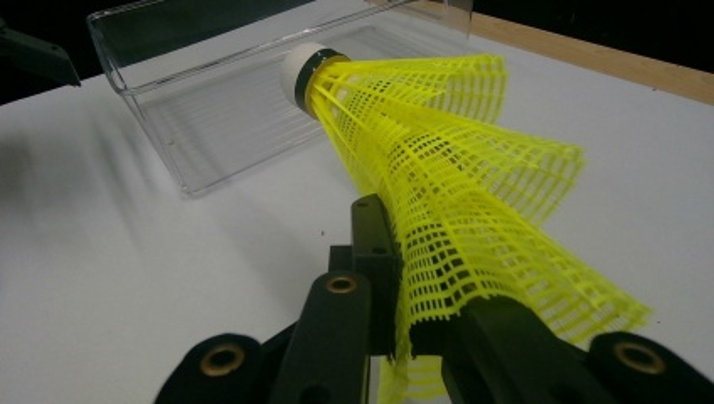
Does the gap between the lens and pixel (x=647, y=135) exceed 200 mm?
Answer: Yes.
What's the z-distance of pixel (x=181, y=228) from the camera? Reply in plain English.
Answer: It's roughly 222 mm from the lens.
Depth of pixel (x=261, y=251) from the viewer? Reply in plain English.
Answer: The depth is 203 mm.
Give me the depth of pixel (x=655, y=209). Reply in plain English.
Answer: 200 mm.
